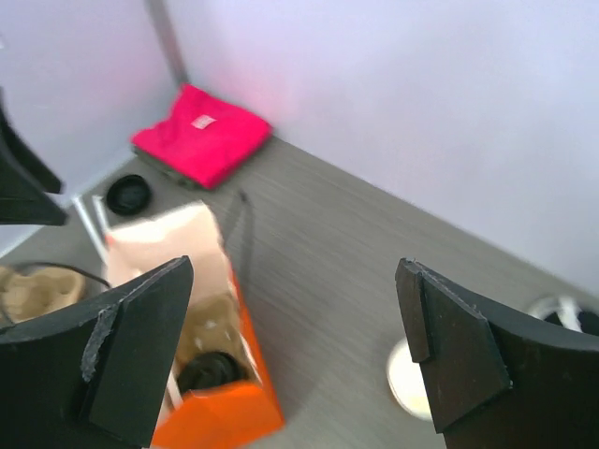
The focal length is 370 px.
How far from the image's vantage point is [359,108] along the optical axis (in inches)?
25.31

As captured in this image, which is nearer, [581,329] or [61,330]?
[61,330]

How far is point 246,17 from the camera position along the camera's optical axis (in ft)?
2.158

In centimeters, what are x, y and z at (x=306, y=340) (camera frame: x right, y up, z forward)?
(0.9, -18.4, 58.2)

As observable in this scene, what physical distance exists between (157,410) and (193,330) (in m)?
0.498

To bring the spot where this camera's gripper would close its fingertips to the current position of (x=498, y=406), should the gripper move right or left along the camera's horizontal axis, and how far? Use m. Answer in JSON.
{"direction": "right", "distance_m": 0.045}

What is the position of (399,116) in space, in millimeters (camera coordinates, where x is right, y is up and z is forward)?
(162, 178, 603)

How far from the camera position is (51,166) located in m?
0.757

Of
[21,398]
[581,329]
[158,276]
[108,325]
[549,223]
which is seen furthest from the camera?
[549,223]

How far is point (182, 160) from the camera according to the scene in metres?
0.739

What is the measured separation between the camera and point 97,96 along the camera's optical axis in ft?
2.510

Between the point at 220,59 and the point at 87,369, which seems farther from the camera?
the point at 220,59

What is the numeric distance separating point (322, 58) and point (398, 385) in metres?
0.515

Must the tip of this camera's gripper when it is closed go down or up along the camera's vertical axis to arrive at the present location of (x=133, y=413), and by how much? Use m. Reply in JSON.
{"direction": "down", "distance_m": 0.034}

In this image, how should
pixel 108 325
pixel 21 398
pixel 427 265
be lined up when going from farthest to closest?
pixel 427 265 → pixel 108 325 → pixel 21 398

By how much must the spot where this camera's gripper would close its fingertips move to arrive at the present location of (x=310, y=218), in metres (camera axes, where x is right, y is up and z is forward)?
(0.021, 0.029, 0.567)

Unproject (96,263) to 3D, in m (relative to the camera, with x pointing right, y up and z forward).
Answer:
(-0.380, -0.073, 0.677)

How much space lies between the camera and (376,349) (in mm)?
569

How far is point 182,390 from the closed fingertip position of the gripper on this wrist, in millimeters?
376

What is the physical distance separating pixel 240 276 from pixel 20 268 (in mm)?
418

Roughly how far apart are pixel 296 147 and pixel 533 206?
47.9 cm

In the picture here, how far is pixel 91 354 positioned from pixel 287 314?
542mm

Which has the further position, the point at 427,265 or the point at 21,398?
the point at 427,265

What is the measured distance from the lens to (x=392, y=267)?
64.7 centimetres

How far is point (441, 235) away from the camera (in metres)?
0.680

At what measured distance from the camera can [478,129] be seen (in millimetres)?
532

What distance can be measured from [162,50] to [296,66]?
367mm
